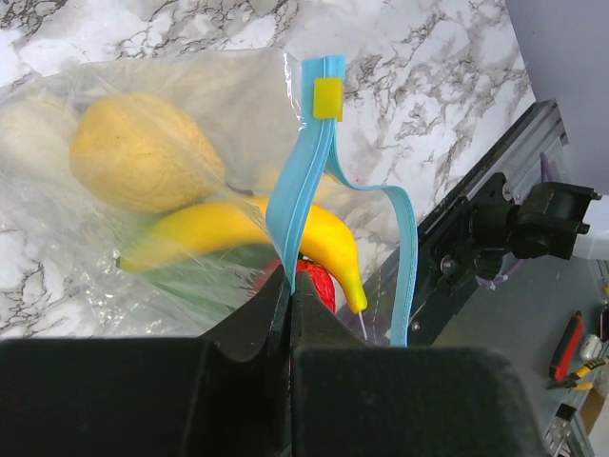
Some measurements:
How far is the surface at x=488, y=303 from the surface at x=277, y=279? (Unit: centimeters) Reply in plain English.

It comes to 55.3 centimeters.

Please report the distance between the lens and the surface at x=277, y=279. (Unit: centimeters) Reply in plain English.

Around 12.7 centimeters.

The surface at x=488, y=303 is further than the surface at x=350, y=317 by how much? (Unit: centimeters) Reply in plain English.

Around 14.6 centimeters deeper.

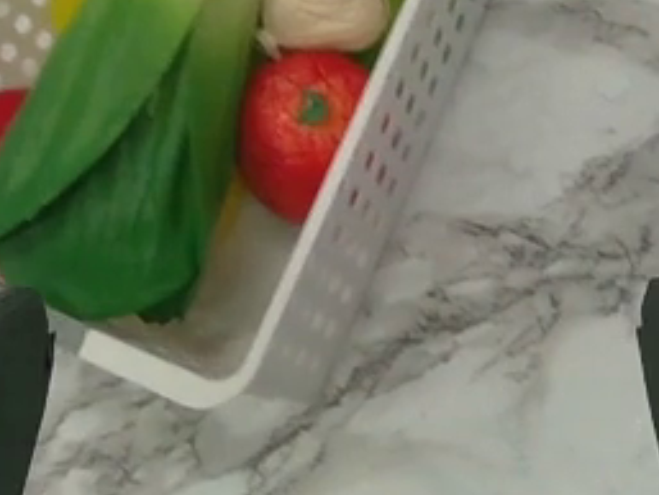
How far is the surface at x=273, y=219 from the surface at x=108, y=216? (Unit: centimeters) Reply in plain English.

It comes to 9.2 centimeters.

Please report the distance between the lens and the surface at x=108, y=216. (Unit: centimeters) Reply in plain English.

Around 35.1 centimeters.

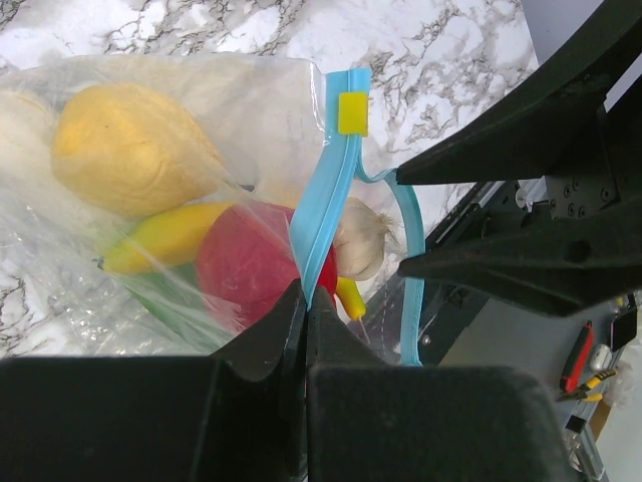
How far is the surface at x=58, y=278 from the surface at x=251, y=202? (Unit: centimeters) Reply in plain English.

It comes to 17.2 centimeters.

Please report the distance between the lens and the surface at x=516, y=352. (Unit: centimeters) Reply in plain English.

Around 62.5 centimeters.

